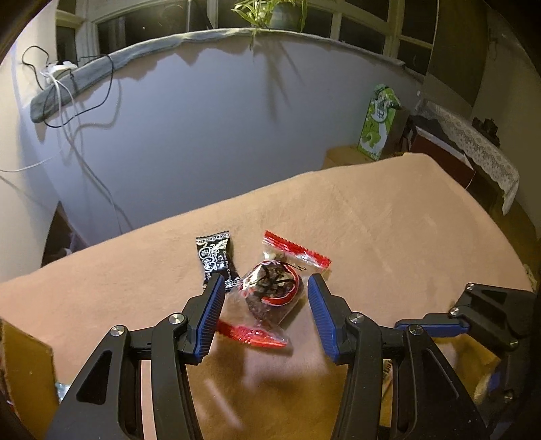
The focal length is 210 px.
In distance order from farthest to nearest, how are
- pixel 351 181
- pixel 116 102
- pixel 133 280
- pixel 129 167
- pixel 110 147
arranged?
1. pixel 129 167
2. pixel 110 147
3. pixel 116 102
4. pixel 351 181
5. pixel 133 280

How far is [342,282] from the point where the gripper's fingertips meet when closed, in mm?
62

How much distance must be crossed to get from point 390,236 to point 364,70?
2.298 ft

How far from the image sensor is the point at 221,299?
103 mm

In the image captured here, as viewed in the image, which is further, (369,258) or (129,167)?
(129,167)

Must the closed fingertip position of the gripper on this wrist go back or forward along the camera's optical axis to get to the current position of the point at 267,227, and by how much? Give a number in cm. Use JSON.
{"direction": "forward", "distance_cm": 5.0}

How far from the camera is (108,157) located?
406mm

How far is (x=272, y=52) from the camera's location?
40.6 cm

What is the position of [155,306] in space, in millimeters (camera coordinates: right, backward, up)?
(-82, -129, -60)

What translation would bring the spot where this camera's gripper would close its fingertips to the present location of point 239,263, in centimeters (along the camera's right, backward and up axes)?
(-2.1, -2.6, 0.5)

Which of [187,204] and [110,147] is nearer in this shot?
[110,147]

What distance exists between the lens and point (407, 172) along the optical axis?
0.252 m

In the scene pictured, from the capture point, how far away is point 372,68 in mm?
528

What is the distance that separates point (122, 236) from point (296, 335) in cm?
17.6

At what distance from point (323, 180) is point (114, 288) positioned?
9.25 inches

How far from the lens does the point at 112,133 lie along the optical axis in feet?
1.220

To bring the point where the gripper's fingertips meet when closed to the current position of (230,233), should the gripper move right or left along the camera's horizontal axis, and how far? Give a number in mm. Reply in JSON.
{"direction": "left", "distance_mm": 31}

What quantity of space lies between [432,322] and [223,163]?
61.4 centimetres

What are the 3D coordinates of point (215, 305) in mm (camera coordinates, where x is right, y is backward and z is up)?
(-25, -92, -39)

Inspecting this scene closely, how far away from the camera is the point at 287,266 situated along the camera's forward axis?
125mm

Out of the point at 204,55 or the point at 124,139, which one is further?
the point at 124,139

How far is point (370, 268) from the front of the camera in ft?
0.511

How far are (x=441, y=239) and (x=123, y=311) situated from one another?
319 millimetres

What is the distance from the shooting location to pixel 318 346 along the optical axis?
119 mm

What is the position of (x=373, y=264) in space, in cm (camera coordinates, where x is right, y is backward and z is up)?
(9.1, -15.8, -3.4)

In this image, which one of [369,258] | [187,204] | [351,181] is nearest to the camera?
[369,258]

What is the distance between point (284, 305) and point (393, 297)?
0.096 m
